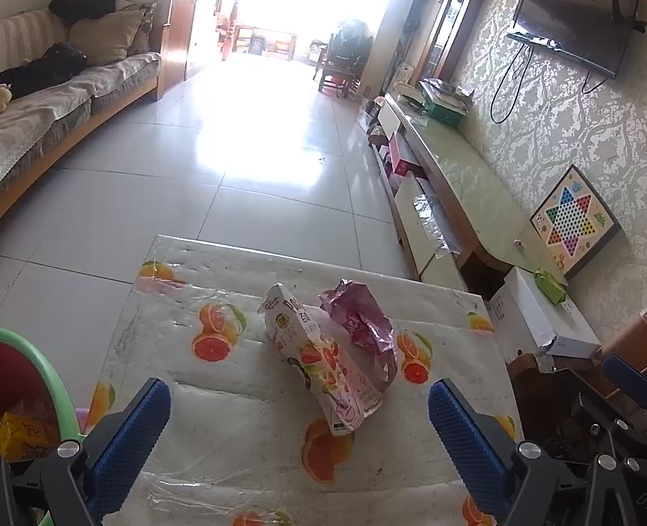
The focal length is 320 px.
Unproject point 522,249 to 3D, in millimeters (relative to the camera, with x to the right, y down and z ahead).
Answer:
(592, -52, 824)

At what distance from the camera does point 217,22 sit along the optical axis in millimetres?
2669

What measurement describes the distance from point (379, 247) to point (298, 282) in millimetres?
919

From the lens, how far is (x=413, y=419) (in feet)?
1.060

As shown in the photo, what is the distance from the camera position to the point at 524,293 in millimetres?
686

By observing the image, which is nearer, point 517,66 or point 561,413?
point 561,413

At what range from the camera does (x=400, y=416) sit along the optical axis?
12.70 inches

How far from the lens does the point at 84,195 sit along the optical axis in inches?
40.16

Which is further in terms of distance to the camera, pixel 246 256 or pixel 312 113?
pixel 312 113

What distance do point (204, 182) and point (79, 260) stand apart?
62.5 centimetres

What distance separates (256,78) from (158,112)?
1.419 m

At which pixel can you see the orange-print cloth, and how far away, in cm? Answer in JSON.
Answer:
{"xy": [248, 465], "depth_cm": 24.3}

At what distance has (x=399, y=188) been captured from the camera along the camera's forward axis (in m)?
1.392

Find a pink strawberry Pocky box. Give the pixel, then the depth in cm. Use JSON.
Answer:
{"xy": [321, 360], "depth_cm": 28.2}

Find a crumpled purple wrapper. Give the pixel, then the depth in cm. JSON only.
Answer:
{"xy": [363, 323], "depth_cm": 37.2}

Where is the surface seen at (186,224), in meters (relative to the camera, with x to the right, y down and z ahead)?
(-0.482, -0.145, 1.069)

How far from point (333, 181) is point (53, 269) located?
128.4 centimetres

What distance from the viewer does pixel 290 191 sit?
139.7cm

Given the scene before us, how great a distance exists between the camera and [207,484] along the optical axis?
8.58 inches

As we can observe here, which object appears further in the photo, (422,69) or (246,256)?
(422,69)
